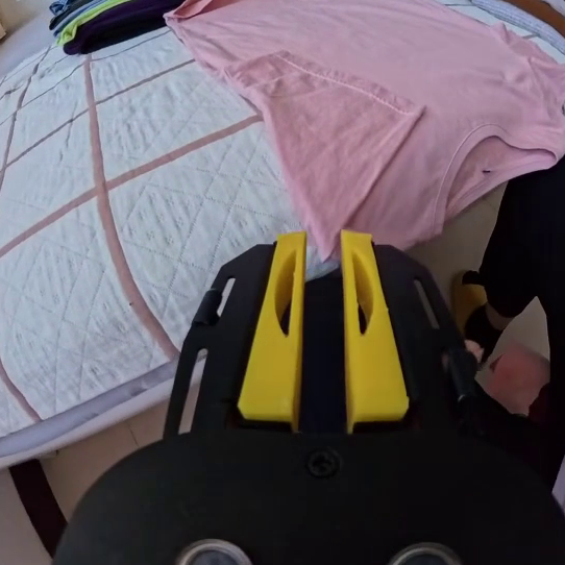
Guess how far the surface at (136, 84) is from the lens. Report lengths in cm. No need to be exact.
By my estimate, the surface at (136, 84) is 34 cm from the camera.
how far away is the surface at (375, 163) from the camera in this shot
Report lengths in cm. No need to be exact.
In camera coordinates, the surface at (375, 163) has a depth of 26 cm.
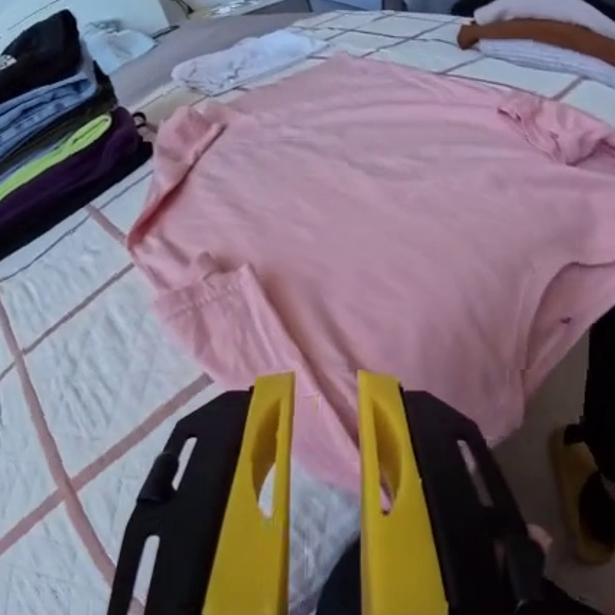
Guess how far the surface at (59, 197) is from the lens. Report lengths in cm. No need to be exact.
By my estimate, the surface at (59, 197) is 58 cm from the camera.
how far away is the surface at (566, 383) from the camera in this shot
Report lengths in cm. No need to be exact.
In camera coordinates, the surface at (566, 383) has a depth of 84 cm.
